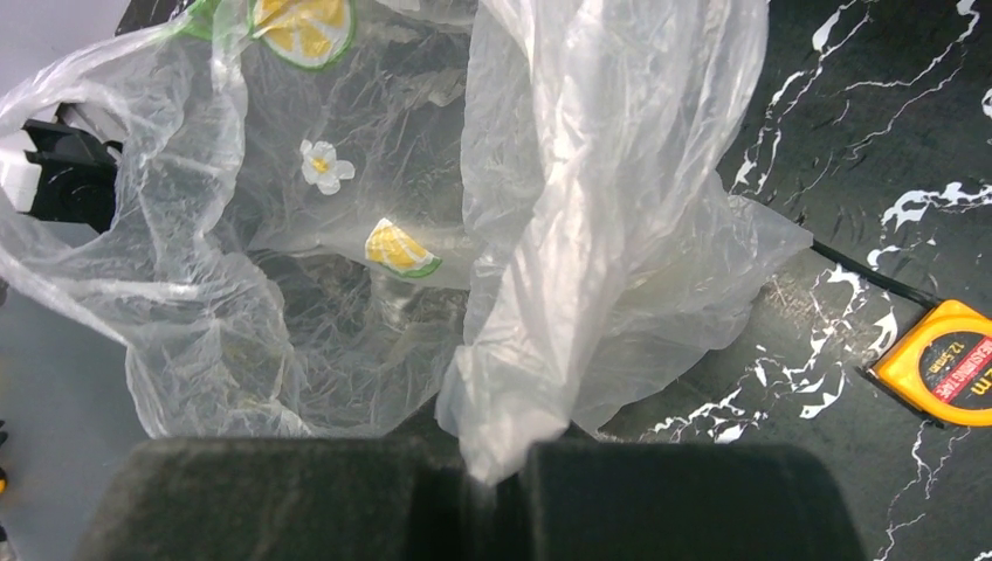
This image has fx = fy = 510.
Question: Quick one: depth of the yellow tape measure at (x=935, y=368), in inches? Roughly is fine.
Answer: Depth: 10 in.

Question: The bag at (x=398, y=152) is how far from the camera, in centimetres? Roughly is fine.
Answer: 32 cm from the camera.

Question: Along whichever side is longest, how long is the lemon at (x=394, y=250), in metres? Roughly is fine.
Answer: It comes to about 0.05 m.

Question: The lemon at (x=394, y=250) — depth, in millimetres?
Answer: About 334 mm.

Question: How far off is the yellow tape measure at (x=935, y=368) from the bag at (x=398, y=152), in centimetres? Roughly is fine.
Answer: About 33 cm apart.

